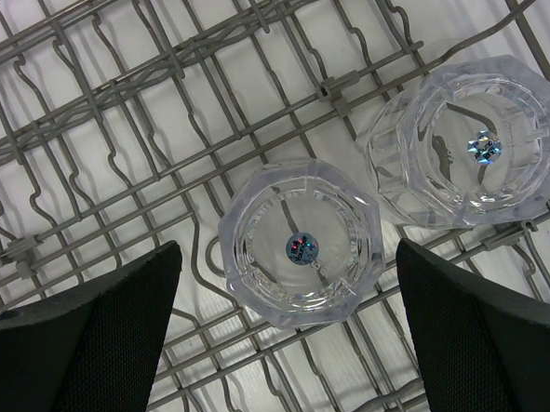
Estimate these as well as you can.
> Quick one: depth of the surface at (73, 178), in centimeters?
The camera is separated from the surface at (73, 178) by 24.5 centimeters.
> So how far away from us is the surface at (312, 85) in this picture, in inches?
The range from the camera to the surface at (312, 85) is 9.1 inches.
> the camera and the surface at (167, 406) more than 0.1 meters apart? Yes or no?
Yes
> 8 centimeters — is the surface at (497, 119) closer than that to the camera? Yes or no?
No
